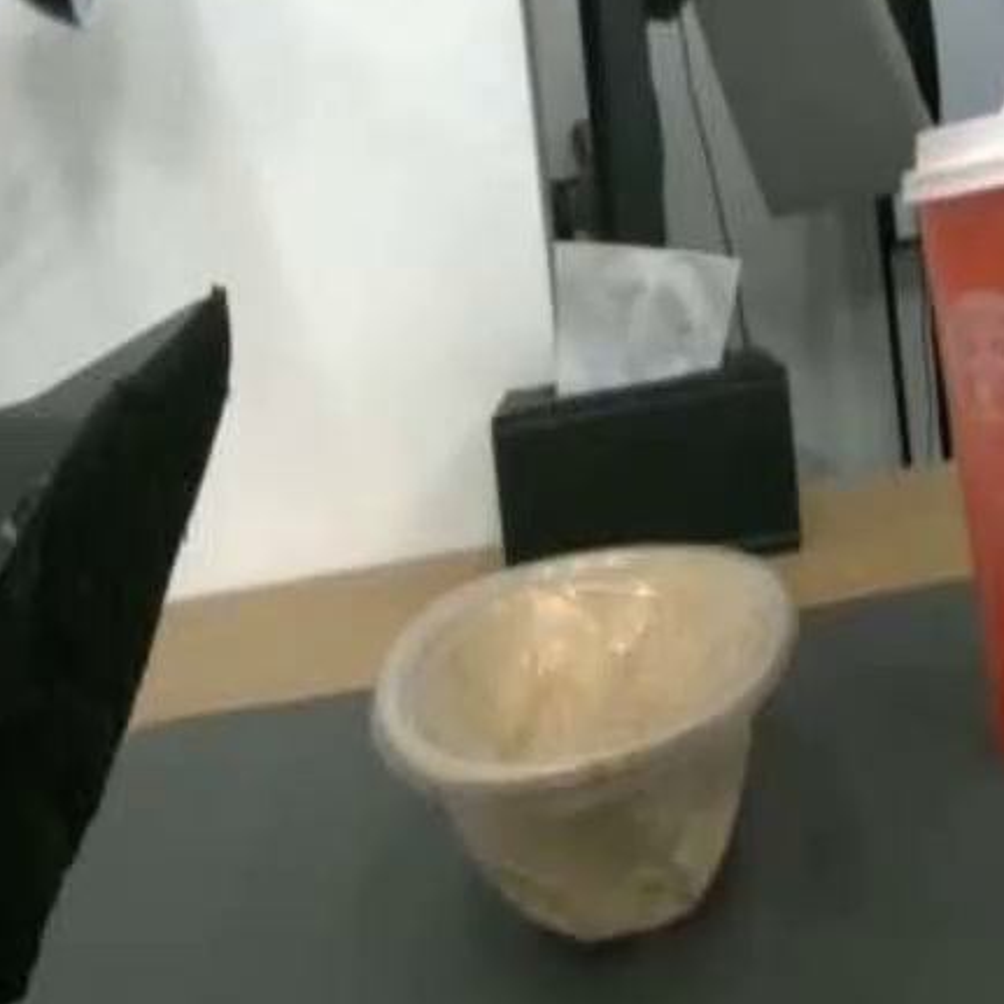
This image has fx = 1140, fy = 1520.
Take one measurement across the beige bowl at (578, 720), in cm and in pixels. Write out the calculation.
Real span ≈ 13.3 cm
Edges: (390, 660), (743, 773)
Span in pixels = √((743 − 390)² + (773 − 660)²) = 371 px
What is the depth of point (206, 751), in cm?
59.5
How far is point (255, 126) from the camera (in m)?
0.903
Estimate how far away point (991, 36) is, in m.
2.967
